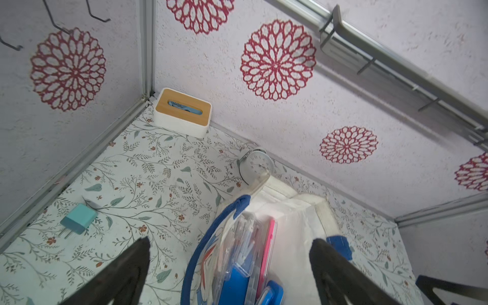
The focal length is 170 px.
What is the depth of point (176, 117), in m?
0.53
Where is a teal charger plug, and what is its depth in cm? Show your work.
Position in the image: (77, 222)
Endpoints: (67, 214), (84, 230)
Size in the image = √((84 − 67)² + (230 − 214)²) = 23 px
Physical size ≈ 4.5 cm
Distance from the camera = focal length × physical size ÷ size in the image = 170 × 4.5 ÷ 23 = 33.3 cm
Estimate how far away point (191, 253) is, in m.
0.41
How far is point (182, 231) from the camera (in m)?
0.43
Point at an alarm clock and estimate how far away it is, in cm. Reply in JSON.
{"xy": [255, 164], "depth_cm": 56.6}
